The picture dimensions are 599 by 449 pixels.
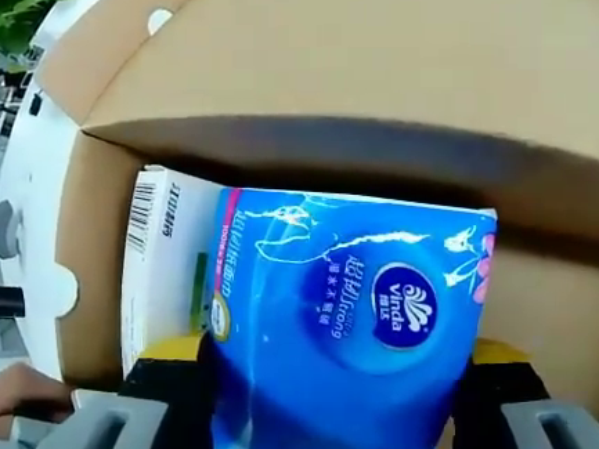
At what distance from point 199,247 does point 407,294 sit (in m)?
0.085

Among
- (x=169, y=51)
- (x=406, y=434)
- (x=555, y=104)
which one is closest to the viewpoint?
(x=555, y=104)

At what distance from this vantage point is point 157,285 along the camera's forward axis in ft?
0.349

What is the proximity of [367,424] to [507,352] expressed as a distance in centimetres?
5.3

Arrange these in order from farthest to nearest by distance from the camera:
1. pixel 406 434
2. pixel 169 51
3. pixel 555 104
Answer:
pixel 169 51 → pixel 406 434 → pixel 555 104

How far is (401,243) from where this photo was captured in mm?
72

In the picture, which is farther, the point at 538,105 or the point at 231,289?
the point at 231,289

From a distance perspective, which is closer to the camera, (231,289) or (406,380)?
(406,380)

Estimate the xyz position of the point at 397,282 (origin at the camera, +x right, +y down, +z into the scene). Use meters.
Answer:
(0.025, 0.015, 0.071)

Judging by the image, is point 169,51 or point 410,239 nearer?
point 410,239

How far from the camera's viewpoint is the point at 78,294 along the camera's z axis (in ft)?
0.357

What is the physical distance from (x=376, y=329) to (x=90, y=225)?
0.426 feet

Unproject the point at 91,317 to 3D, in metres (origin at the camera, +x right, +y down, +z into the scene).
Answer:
(-0.106, 0.048, 0.115)

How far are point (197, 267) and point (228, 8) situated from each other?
0.114 m

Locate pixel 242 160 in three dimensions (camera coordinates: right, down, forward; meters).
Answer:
(-0.021, -0.023, 0.105)

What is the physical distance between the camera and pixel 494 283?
0.111m

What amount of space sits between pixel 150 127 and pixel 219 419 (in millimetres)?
113

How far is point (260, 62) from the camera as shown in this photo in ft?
0.237

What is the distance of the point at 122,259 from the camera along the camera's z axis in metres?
0.130

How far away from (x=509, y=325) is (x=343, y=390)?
90 mm

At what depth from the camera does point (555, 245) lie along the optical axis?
9.9 cm

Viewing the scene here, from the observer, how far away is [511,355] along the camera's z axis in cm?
7.2

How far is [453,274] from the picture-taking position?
67mm
